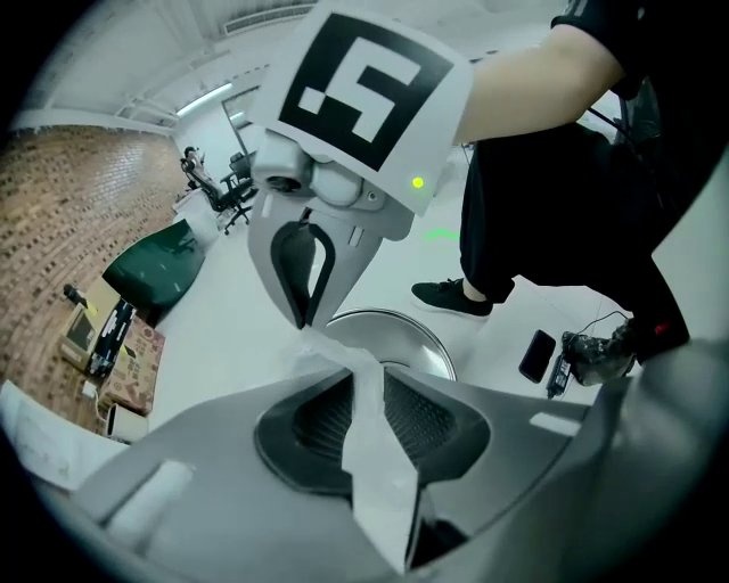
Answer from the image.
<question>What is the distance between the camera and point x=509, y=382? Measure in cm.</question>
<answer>36.5 cm</answer>
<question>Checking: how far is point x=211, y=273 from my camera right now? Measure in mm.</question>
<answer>1210 mm</answer>
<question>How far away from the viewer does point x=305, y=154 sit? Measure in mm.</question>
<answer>78 mm</answer>
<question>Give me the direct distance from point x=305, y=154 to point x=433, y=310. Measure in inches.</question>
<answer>22.4 in</answer>
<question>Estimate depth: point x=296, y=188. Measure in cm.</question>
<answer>9.7 cm</answer>
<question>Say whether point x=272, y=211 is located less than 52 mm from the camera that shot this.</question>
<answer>nope</answer>
